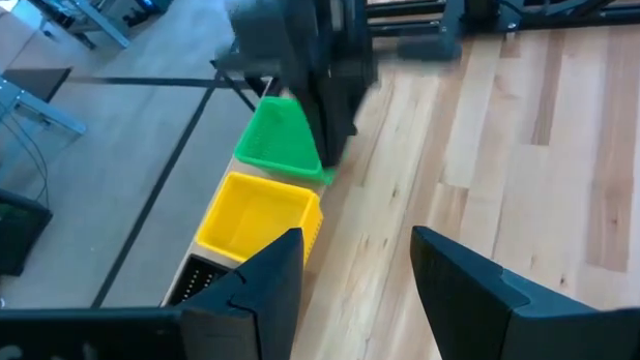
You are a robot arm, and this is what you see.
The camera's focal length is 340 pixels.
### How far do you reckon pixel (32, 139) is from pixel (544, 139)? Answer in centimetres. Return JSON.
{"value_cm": 375.1}

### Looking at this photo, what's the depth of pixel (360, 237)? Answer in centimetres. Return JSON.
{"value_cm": 50.3}

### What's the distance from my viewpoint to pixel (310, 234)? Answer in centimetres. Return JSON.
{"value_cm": 44.8}

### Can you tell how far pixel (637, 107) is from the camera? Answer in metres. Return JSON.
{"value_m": 0.430}

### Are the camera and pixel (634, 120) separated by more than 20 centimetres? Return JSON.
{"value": true}

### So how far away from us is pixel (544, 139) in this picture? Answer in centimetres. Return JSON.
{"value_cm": 45.9}

